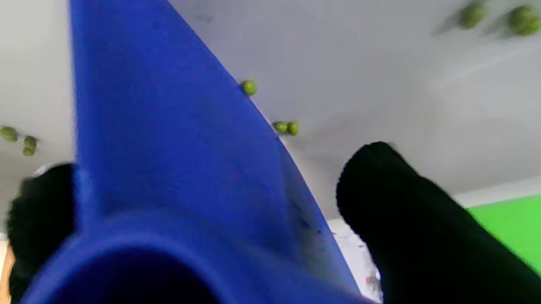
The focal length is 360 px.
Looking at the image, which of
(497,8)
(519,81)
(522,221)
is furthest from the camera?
(522,221)

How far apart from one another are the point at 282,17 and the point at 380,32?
0.028 meters

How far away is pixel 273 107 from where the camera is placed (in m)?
0.141

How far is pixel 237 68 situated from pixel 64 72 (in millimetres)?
59

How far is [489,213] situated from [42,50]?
0.182 meters

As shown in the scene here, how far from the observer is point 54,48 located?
0.107m

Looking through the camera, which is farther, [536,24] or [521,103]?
[521,103]

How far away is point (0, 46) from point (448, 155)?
0.532ft

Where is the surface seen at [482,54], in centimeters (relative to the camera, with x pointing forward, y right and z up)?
(11.9, 6.3, 2.9)

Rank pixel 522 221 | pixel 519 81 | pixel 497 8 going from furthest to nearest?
pixel 522 221 > pixel 519 81 > pixel 497 8

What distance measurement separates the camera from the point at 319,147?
16.3 cm

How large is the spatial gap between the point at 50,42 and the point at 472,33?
0.122 metres

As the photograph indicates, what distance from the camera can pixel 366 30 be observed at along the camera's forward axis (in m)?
0.108

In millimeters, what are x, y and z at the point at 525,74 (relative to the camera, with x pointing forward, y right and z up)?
(127, 80, 24)

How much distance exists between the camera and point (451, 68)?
0.125 m

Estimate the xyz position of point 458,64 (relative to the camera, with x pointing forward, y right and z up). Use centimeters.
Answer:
(12.3, 5.8, 2.7)

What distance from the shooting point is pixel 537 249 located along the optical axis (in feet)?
0.506

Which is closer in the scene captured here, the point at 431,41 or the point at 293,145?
the point at 431,41

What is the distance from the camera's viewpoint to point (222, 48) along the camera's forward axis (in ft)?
0.366

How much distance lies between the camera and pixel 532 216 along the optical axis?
0.519 ft

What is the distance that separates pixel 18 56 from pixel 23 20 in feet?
0.059

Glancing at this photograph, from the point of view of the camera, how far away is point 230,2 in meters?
0.097

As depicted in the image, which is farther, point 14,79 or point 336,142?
point 336,142
